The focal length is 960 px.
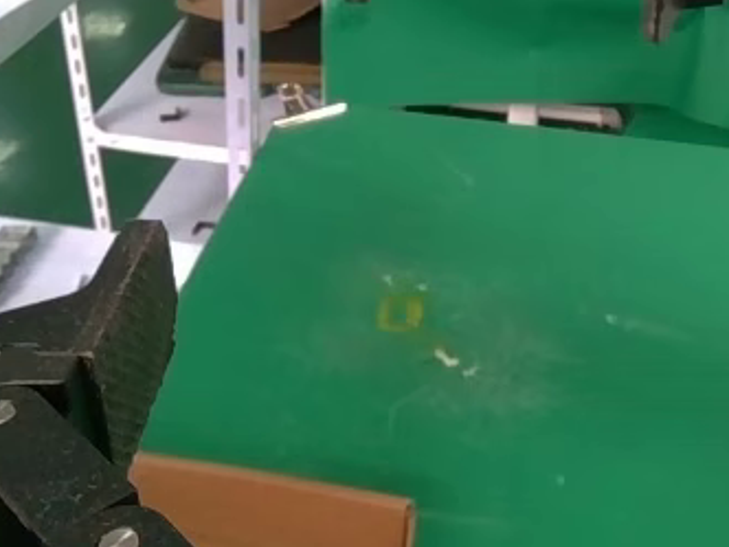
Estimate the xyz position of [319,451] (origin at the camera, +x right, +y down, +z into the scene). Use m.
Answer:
(-0.027, 0.108, 0.604)

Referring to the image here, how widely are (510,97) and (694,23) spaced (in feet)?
0.980

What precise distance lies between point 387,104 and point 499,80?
0.181 metres

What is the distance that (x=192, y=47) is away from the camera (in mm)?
2026

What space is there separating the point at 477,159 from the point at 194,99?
1122mm

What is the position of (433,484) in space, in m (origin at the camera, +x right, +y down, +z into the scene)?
(0.042, 0.125, 0.586)

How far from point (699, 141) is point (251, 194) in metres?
0.818

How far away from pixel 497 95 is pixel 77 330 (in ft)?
4.628

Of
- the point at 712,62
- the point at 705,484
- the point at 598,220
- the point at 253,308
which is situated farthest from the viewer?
the point at 712,62

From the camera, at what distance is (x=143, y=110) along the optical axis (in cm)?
184.6

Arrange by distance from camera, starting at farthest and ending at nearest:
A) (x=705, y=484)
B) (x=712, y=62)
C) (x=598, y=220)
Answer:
1. (x=712, y=62)
2. (x=598, y=220)
3. (x=705, y=484)

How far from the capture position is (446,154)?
87.7cm

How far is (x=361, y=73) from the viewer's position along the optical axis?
1.478m

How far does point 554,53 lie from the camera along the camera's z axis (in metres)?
1.428

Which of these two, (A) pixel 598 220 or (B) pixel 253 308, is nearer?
(B) pixel 253 308

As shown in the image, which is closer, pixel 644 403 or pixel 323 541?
pixel 323 541

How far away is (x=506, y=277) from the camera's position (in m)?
0.740

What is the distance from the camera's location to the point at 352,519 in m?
0.511

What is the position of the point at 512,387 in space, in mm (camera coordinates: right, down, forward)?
(101, 76, 650)

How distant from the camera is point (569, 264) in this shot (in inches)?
29.72

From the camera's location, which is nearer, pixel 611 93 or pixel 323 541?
pixel 323 541

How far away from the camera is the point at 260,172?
842mm

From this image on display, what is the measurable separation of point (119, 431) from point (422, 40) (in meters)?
1.370
